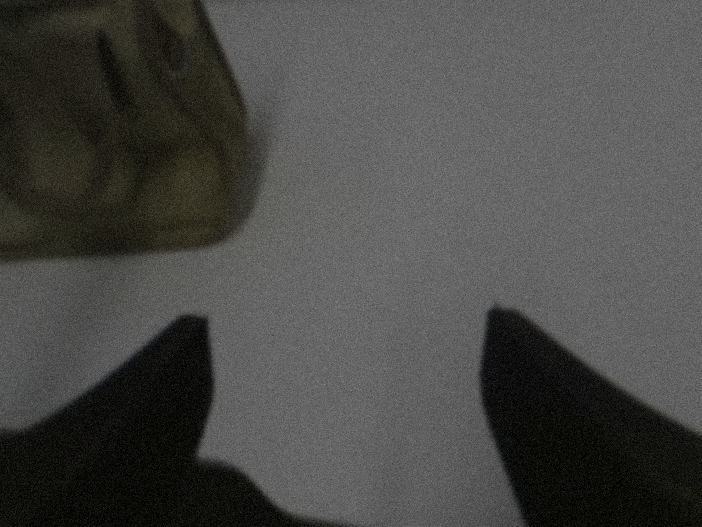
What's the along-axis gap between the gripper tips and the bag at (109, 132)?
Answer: 11.5in
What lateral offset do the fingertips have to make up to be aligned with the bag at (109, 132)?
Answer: 6.5in to the left
